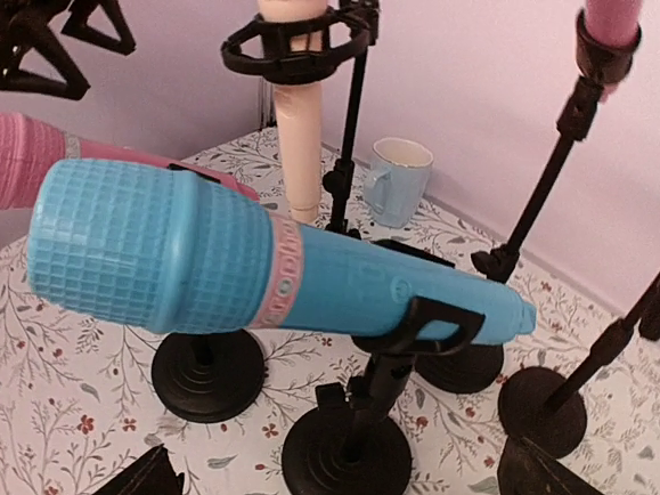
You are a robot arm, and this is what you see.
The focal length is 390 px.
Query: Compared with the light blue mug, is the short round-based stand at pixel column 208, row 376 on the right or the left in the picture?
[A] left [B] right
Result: [A] left
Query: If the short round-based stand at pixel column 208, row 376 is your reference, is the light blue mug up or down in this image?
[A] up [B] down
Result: [A] up
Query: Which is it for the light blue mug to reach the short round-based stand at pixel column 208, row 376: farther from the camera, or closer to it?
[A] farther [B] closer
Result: [B] closer
